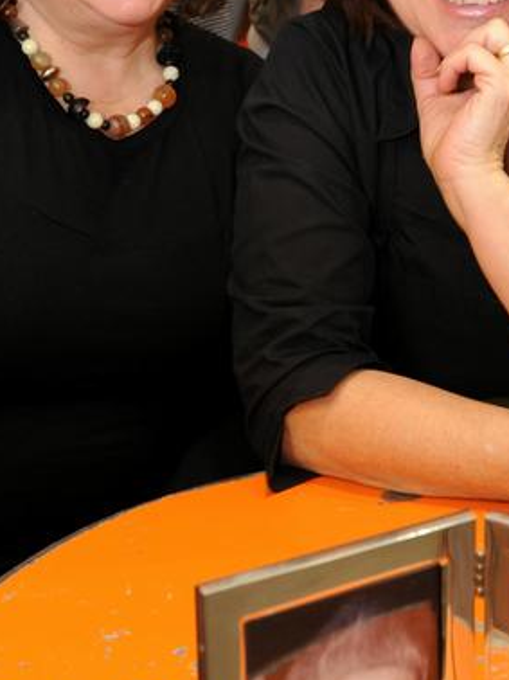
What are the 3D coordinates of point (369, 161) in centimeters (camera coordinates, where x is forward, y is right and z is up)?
(167, 12, 19)

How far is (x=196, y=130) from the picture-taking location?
1774mm

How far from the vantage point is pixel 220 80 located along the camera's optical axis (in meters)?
1.84

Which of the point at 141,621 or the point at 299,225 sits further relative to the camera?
the point at 299,225

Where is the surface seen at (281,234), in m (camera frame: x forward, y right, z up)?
(1.59, 0.03, 0.11)

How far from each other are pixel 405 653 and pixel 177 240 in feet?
2.84

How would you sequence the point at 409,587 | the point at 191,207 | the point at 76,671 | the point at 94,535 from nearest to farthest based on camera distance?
1. the point at 409,587
2. the point at 76,671
3. the point at 94,535
4. the point at 191,207

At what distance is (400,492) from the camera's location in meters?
1.46

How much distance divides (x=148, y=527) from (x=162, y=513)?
34mm

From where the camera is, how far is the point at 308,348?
1535 millimetres

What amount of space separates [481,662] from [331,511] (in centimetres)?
51

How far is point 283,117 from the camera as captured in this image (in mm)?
1668

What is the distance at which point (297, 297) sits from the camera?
155 centimetres

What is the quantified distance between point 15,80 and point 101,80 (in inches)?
3.9

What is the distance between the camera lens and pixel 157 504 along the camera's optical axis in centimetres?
147

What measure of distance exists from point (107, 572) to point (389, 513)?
10.4 inches

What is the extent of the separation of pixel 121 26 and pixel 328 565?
3.22 ft

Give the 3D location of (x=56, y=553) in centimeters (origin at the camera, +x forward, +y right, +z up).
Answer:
(137, -17, -18)

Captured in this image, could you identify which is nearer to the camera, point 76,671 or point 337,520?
point 76,671

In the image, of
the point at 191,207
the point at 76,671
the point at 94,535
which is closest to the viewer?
the point at 76,671

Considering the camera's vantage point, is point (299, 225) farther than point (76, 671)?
Yes

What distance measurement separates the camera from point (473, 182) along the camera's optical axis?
153 cm

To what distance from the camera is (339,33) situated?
1757mm
